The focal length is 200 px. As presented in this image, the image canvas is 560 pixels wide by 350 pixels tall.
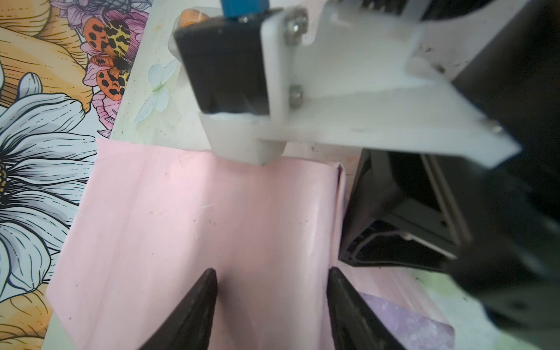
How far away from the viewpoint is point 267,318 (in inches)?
3.29

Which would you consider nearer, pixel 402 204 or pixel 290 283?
pixel 402 204

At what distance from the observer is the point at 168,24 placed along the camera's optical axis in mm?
364

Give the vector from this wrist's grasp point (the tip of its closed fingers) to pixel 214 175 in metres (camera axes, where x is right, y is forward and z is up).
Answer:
(-0.034, 0.023, 0.047)

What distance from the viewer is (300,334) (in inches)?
3.07

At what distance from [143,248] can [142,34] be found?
508mm

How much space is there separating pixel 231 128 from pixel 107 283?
5.79 inches

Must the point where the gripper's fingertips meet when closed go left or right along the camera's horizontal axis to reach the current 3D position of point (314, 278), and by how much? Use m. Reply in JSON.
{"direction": "right", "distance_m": 0.018}

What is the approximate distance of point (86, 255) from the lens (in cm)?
15.9

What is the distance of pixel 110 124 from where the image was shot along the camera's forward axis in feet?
1.32

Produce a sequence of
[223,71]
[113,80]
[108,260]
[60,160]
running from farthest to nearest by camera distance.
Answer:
[113,80]
[60,160]
[108,260]
[223,71]

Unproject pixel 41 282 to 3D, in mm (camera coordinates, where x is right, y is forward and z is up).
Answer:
(-385, 327, -178)

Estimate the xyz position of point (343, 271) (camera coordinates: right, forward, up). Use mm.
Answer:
(50, 139, -69)

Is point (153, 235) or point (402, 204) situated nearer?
point (402, 204)

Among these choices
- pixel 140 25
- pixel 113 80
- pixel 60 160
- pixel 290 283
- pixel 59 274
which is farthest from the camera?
pixel 140 25

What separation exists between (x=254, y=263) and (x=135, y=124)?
346 millimetres

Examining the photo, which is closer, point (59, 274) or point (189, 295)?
point (189, 295)

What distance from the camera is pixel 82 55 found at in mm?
359

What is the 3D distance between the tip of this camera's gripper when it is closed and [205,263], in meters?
0.04

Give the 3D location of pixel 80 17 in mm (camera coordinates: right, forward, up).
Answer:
(-348, 354, 255)

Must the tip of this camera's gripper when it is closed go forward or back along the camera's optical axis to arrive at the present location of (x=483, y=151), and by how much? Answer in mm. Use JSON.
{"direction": "back", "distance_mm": 47}

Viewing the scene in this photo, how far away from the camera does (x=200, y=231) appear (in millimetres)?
111

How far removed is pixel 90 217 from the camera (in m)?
0.17

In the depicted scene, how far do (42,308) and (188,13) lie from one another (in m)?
0.49

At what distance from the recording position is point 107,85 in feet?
1.29

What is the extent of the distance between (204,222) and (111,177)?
0.12 meters

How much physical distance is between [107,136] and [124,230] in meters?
0.35
